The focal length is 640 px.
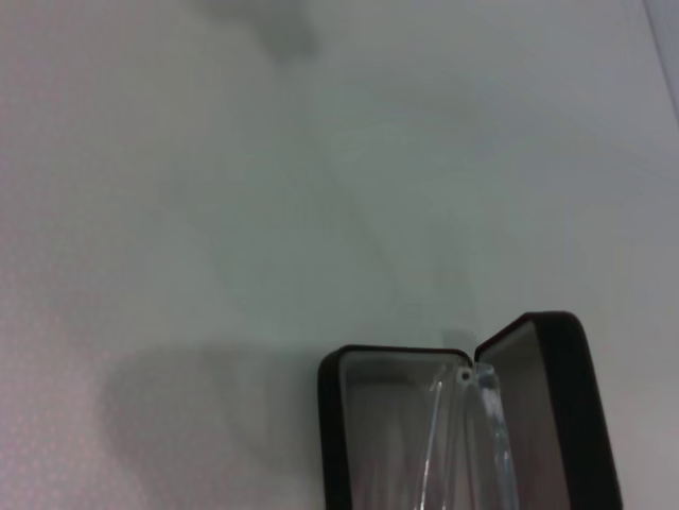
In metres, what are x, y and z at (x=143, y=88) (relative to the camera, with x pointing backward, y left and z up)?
(-0.219, 0.069, 0.057)

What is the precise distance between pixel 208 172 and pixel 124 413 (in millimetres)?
85

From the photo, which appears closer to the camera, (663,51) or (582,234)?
(582,234)

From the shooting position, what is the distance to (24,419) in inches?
6.67

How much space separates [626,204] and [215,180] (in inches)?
10.02

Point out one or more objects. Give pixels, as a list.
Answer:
- clear glasses (472, 429)

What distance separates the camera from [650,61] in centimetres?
44.3

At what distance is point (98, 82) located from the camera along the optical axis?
8.28 inches

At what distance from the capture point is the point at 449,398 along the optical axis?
9.51 inches

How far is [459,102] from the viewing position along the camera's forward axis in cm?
31.4

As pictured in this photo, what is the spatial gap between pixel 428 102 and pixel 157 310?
0.166 meters

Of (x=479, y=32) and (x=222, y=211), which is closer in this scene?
(x=222, y=211)

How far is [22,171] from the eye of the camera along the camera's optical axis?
188mm

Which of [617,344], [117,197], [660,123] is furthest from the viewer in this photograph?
[660,123]

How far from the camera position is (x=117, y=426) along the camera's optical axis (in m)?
0.181

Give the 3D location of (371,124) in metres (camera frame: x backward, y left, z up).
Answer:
(-0.275, -0.011, 0.056)

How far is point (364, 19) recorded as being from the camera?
29.4cm

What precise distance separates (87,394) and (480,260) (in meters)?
0.173
